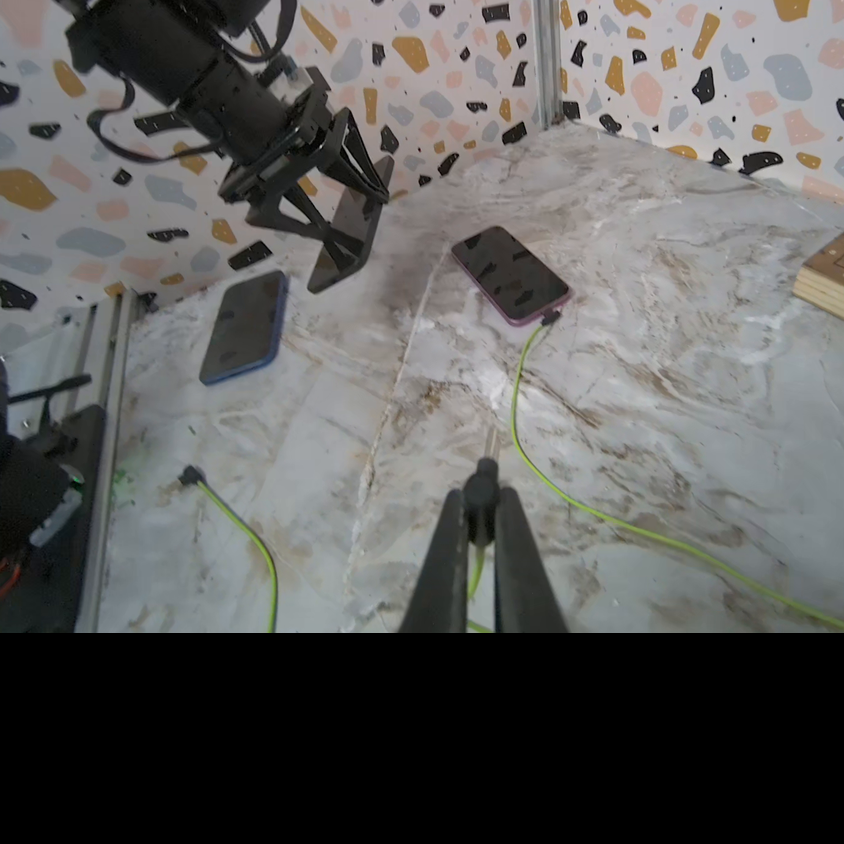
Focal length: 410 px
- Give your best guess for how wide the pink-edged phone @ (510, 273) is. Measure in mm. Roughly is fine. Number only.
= 72
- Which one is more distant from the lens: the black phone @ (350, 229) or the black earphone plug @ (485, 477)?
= black phone
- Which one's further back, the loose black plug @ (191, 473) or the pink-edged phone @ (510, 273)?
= pink-edged phone
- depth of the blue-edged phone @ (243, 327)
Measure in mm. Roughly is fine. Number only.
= 442
